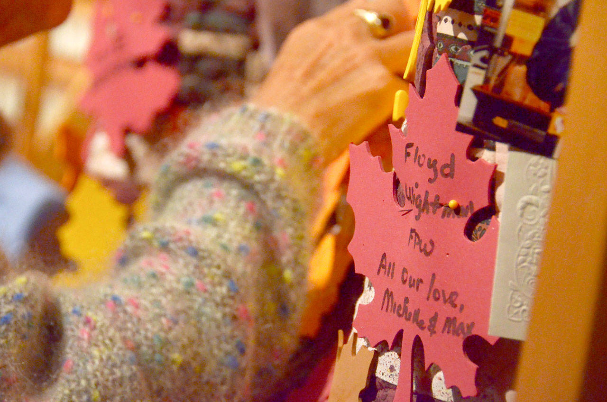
From this vantage point, how far off is the gold ring? Reply in plain English. Answer: 409 mm or so.
how far between the surface at (16, 338) and the gold ring near (376, 22)
Reply in plain English. Answer: The distance is about 219 mm.
What depth does the camera see the surface at (516, 130) at? Reply in plain English. Answer: Around 278 mm.
Tell me how far into the scene the surface at (16, 338) sits, measured from the camera. Reply in plain English. Answer: Estimated at 349 mm.
What's the depth to the surface at (474, 26)? Reply in plain English. Answer: Depth: 289 mm.
